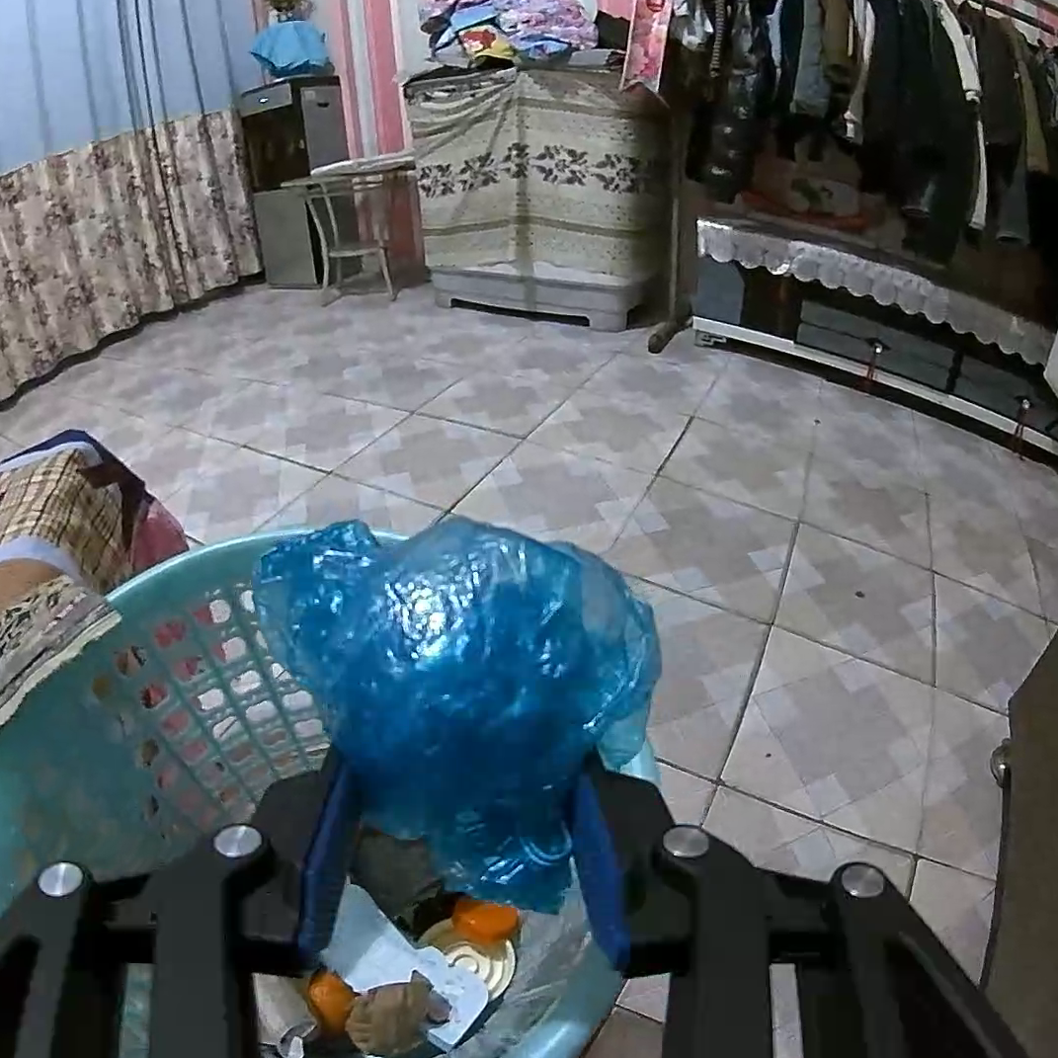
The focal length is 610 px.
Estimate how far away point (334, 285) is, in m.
2.462
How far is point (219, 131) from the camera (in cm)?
215.7
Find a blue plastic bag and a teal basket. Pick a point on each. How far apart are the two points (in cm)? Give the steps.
Blue plastic bag: at (464, 658), depth ~ 9.5 cm
Teal basket: at (173, 720), depth ~ 27.7 cm
Gap in the image plane ~ 15.8 cm
Depth gap = 27.7 - 9.5 = 18.2 cm
Straight-line distance = sqrt(gap in the image plane**2 + depth gap**2) = sqrt(15.8**2 + 18.2**2) = 24.1 cm
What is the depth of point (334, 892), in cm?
7.6
